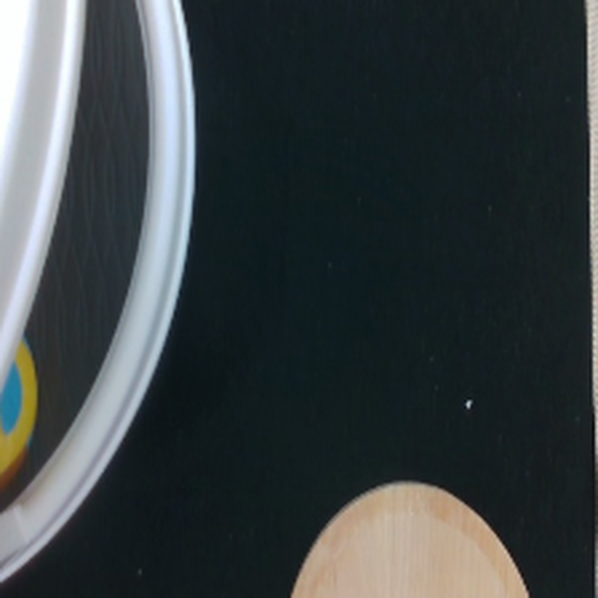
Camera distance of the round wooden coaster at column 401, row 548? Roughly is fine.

Estimated at 32 cm.

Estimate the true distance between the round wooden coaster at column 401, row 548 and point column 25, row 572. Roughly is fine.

It comes to 18 cm.

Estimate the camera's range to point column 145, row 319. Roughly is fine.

Somewhere near 31 cm.

